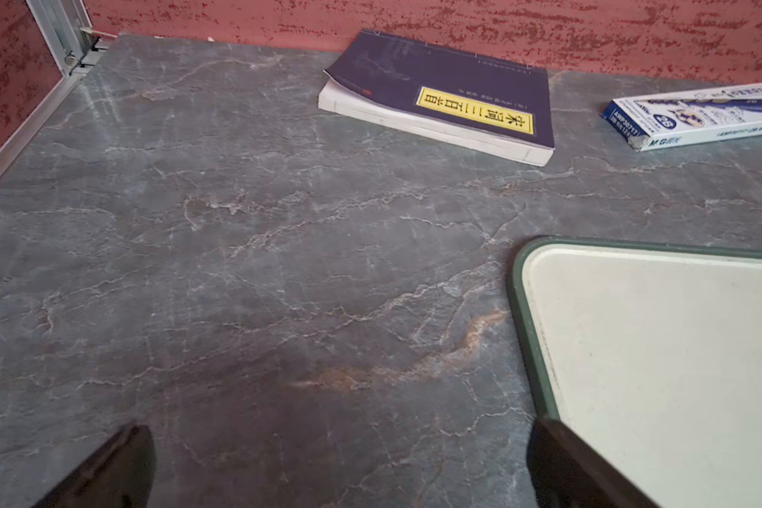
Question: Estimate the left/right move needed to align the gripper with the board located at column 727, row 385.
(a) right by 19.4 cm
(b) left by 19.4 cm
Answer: a

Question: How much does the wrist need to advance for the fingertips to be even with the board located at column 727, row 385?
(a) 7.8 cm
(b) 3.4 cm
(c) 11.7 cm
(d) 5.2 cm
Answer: a

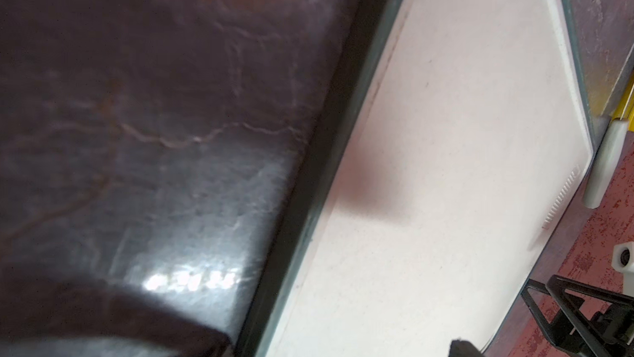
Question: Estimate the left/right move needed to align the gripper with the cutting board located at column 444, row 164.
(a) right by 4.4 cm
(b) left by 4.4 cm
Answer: a

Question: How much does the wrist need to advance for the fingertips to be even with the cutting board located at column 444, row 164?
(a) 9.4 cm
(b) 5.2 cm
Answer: b

